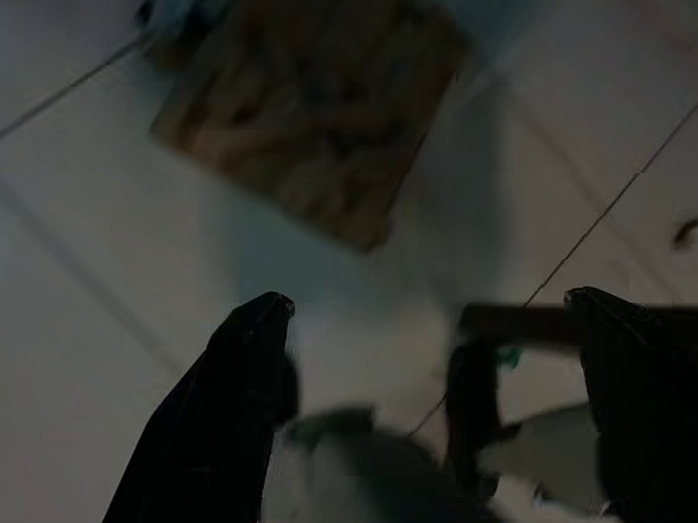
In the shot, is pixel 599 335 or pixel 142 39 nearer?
pixel 599 335

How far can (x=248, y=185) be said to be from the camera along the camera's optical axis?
0.639 meters

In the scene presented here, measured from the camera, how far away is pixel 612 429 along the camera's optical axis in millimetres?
93

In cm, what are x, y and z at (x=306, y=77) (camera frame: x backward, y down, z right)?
(-65.1, -22.1, -5.1)

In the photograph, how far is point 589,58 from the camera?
81.8 centimetres

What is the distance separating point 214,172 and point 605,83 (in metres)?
0.608

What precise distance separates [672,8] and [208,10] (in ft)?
2.402

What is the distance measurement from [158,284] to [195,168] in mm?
139

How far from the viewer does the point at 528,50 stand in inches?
31.57

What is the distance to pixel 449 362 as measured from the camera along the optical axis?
27.60 inches

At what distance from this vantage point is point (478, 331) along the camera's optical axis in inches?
26.57

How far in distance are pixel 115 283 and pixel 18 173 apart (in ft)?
0.508

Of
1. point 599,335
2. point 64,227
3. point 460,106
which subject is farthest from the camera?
point 460,106

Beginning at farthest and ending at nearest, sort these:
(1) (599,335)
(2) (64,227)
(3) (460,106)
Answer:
(3) (460,106)
(2) (64,227)
(1) (599,335)

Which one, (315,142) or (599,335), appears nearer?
(599,335)

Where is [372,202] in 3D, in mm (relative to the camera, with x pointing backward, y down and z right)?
(-666, -73, 29)

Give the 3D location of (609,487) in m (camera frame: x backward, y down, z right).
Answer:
(-0.095, 0.039, 0.045)

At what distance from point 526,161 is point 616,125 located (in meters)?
0.172

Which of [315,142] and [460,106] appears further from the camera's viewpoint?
[460,106]

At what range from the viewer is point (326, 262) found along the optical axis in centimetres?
67.2

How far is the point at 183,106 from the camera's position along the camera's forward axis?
60.9 centimetres

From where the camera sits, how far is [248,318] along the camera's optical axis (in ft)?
0.315

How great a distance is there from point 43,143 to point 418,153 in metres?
0.445
